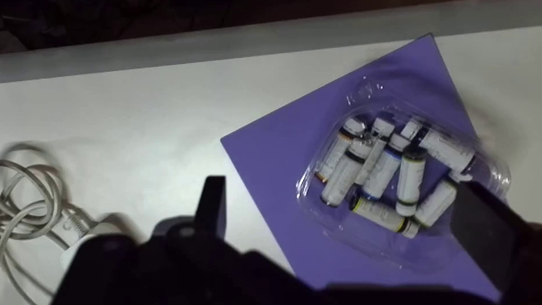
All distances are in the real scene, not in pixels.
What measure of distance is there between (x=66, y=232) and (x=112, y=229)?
0.239 ft

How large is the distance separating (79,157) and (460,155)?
1.462 ft

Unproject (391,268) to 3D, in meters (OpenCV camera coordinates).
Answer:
(0.146, 0.141, 0.520)

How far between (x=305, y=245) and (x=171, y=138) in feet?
0.688

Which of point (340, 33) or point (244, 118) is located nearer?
point (340, 33)

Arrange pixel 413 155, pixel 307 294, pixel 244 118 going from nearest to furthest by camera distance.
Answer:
pixel 307 294
pixel 413 155
pixel 244 118

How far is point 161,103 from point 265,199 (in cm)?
16.9

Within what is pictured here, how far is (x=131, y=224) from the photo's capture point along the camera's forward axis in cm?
54.8

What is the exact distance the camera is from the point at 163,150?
20.26 inches

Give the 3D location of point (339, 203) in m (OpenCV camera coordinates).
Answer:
(0.077, 0.058, 0.482)

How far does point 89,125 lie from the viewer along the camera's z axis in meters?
0.518

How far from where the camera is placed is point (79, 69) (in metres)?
0.502

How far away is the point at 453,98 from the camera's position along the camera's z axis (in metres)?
0.457

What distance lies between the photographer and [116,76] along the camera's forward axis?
49.7cm

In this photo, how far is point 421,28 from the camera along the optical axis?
1.458 feet

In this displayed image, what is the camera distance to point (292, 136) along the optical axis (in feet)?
1.604

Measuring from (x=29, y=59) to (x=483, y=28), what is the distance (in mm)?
517

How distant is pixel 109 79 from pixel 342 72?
272mm

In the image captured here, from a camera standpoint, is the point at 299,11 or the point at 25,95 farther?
the point at 299,11

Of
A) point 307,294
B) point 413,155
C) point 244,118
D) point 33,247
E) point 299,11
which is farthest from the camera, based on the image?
point 299,11

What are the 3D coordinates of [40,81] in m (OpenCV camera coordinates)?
(-0.282, -0.087, 0.511)

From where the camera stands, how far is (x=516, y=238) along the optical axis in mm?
126

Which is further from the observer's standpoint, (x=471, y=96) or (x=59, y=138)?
(x=59, y=138)
